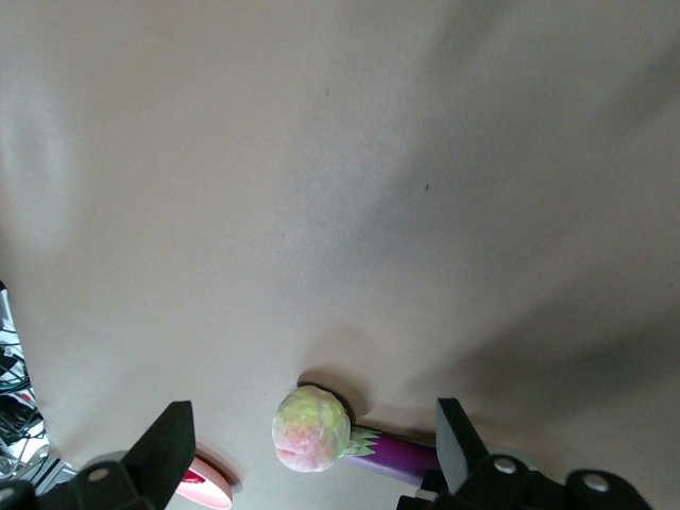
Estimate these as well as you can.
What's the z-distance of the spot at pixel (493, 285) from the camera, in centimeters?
That's 26.3 cm.
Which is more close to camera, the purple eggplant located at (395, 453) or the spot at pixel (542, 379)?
Should be the spot at pixel (542, 379).
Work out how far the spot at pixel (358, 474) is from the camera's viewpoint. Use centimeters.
About 51.5 cm.
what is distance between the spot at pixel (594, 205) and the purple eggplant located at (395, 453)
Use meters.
Approximately 0.302 m.
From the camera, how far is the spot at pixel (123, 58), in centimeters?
25.2 cm from the camera.
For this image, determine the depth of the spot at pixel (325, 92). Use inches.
8.7 in.
